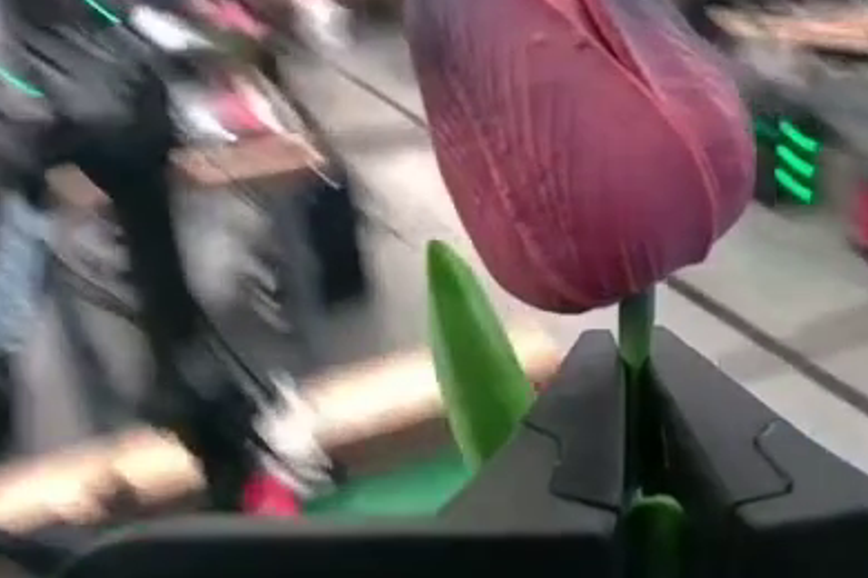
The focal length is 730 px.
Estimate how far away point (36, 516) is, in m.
0.675
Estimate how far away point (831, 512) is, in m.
0.057
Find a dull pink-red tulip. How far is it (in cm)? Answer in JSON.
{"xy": [577, 103], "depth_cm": 8.6}
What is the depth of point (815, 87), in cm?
354.4
